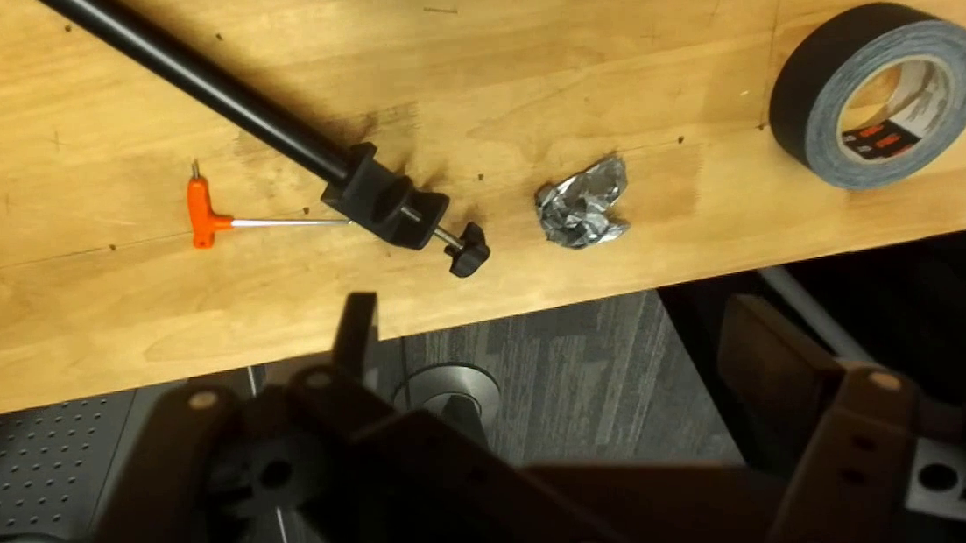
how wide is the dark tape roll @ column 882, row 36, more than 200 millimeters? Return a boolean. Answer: False
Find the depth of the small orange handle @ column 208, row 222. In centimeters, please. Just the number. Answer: 48.6
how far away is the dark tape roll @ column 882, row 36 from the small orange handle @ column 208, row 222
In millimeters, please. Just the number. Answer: 486
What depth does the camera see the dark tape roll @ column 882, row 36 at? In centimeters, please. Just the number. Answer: 42.5
